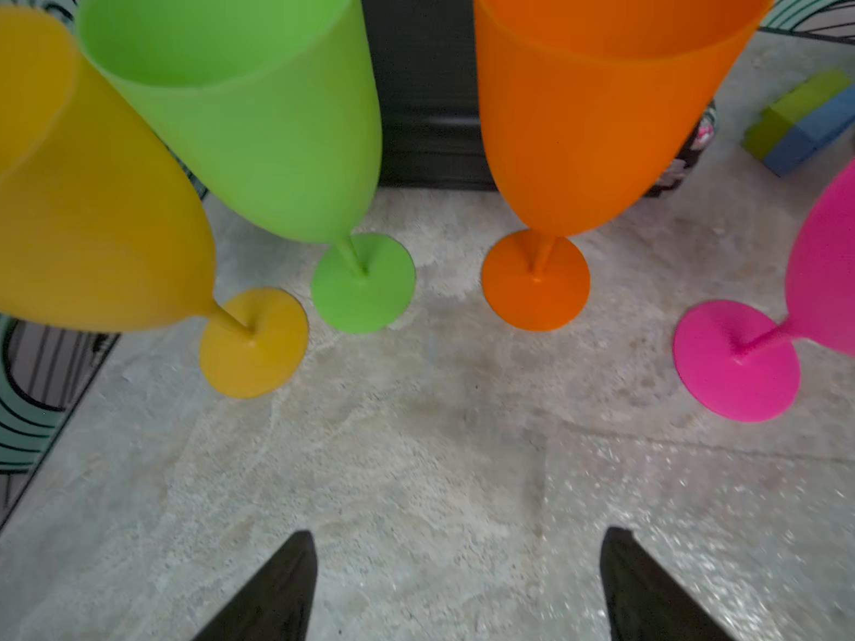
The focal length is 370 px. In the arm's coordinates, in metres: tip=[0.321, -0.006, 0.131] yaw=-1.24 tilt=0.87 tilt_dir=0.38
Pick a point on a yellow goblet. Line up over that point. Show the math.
Yellow goblet: at (77, 239)
Going straight down, the gripper lands at: (472, 515)
Error right in the image ≈ -0.113 m
Error up in the image ≈ 0.076 m
Image right, in the arm's axes = (cos(yaw), sin(yaw)) = (cos(-1.24), sin(-1.24)) = (0.325, -0.946)
Image up, in the arm's axes = (-sin(yaw), cos(yaw)) = (0.946, 0.325)
Move = error right × image right + error up × image up = -0.113 × (0.325, -0.946) + 0.076 × (0.946, 0.325) = (0.035, 0.132) m
New position = tip + move = (0.321, -0.006) + (0.035, 0.132) = (0.356, 0.126) m
Distance to move = √(0.035² + 0.132²) = 0.137 m
Lined up to begin with (within 0.02 m)? 0.137 ≥ 0.02, so no
